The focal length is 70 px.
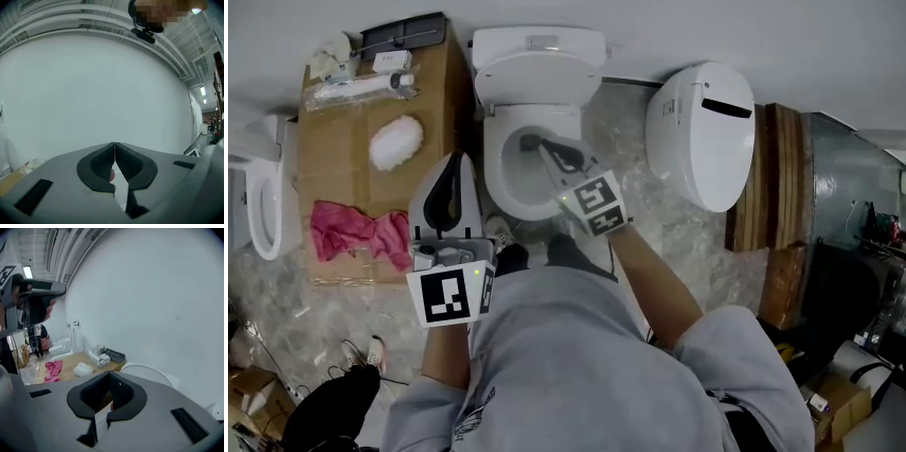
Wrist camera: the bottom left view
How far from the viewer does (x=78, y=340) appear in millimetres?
1674

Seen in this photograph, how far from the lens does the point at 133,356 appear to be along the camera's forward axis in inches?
23.11

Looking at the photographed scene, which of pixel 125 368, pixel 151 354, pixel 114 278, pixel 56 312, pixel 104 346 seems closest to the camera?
pixel 125 368

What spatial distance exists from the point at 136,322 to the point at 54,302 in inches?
20.27

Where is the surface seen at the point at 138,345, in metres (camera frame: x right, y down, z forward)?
(0.221, 0.046, 0.533)

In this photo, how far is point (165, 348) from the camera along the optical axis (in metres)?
0.385

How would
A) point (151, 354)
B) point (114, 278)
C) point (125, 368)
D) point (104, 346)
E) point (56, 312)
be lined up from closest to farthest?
point (125, 368), point (151, 354), point (114, 278), point (104, 346), point (56, 312)

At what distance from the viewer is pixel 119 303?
57.0 cm

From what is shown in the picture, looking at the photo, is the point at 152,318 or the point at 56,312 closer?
the point at 152,318

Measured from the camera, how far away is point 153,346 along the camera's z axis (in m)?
0.445

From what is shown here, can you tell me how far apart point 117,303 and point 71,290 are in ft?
6.704

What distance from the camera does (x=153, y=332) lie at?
1.404 feet

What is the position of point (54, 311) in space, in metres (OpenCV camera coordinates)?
(-2.759, -1.370, 2.391)

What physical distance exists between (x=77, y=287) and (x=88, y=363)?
5.706ft

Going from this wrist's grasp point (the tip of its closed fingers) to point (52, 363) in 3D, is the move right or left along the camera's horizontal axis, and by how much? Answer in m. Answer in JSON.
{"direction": "left", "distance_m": 0.586}

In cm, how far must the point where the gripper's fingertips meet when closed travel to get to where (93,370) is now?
48.4

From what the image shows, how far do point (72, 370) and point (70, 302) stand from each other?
7.113ft

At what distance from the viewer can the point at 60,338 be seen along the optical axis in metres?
2.727

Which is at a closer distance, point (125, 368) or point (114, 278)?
point (125, 368)

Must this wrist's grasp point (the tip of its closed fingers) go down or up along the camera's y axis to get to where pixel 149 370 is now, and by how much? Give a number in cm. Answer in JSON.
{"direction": "down", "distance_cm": 10.6}

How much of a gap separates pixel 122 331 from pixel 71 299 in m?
2.007

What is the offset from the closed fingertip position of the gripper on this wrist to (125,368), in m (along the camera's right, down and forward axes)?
(0.095, 0.119, 0.275)

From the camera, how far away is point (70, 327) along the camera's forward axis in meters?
2.168

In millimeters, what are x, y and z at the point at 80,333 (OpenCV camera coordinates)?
(-732, -159, 1447)

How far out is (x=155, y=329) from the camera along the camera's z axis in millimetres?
413

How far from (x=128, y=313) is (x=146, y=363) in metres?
0.451

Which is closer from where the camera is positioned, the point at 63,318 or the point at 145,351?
the point at 145,351
